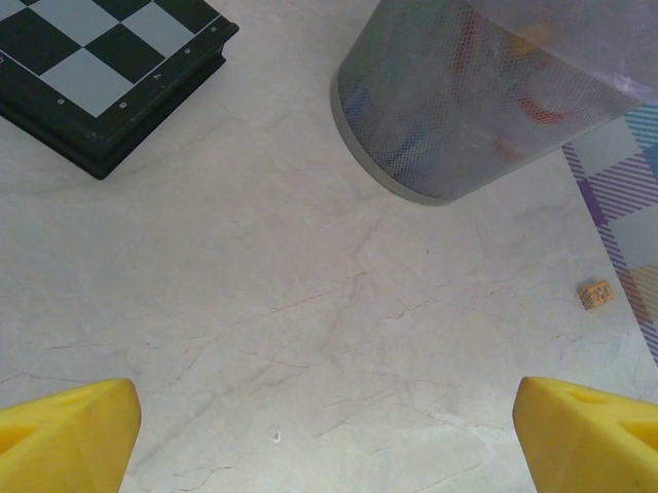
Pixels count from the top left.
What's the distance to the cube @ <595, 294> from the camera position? 54.1cm
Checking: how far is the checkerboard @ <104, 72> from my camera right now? 27.8cm
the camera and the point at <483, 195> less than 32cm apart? No
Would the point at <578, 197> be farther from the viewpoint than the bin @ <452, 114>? Yes
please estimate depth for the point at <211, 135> 35.0cm
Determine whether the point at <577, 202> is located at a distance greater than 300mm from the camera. Yes
